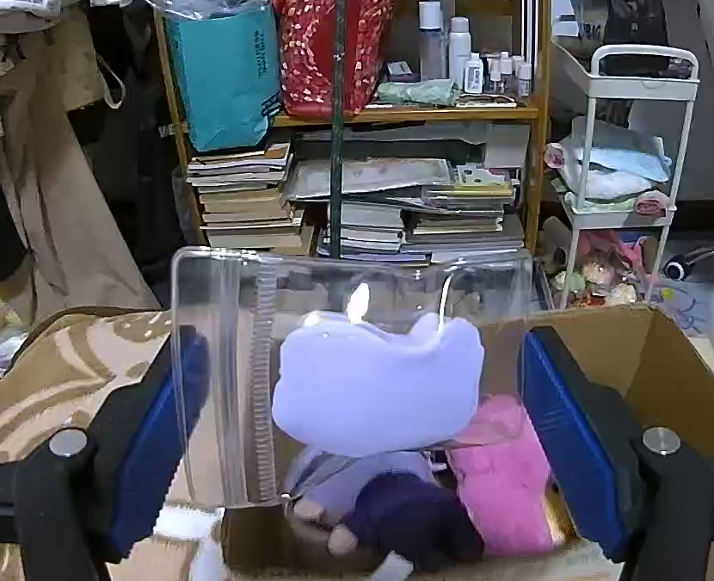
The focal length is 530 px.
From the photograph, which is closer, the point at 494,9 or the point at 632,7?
the point at 632,7

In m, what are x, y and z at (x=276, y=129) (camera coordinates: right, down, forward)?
(-0.153, -0.300, 0.960)

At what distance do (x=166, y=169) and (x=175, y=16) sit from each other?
36.4cm

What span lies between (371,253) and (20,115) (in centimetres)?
73.2

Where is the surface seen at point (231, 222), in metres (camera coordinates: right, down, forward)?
(-0.246, -0.130, 1.020)

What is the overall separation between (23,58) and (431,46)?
752mm

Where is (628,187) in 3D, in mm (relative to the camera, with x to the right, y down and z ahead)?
(455, -158, 794)

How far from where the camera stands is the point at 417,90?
35.74 inches

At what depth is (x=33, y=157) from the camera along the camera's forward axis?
83.6 centimetres

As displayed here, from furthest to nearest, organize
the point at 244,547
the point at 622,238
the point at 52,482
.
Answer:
the point at 622,238, the point at 244,547, the point at 52,482

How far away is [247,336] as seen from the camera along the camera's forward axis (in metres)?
0.099

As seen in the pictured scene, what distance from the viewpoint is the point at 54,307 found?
3.275 feet

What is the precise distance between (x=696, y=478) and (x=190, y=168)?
0.977 meters

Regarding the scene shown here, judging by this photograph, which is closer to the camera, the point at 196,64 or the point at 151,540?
the point at 151,540

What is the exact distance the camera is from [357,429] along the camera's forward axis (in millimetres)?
96

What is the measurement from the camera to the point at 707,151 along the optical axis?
3.737ft

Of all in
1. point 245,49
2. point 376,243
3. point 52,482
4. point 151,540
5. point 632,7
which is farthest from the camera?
point 376,243

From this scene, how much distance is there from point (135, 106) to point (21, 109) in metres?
0.268

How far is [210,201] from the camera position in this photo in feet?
3.247

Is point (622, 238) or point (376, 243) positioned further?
point (622, 238)

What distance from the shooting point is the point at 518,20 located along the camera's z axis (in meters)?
0.965

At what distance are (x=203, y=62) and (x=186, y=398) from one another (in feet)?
2.717

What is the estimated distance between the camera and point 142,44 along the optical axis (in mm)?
968
